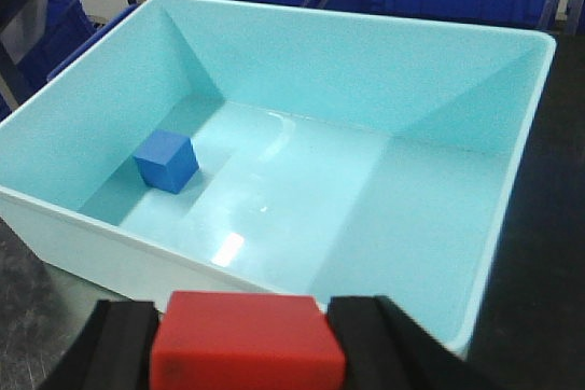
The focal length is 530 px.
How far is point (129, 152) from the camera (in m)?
0.473
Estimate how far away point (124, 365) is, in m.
0.087
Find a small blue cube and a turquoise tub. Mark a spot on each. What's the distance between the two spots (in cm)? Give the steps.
Small blue cube: at (167, 163), depth ~ 40.6 cm
Turquoise tub: at (359, 139), depth ~ 43.9 cm
Gap in the image plane ~ 15.5 cm
Depth gap = 43.9 - 40.6 = 3.3 cm
Total distance = sqrt(gap in the image plane**2 + depth gap**2) = sqrt(15.5**2 + 3.3**2) = 15.8 cm
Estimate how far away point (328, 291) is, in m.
0.344
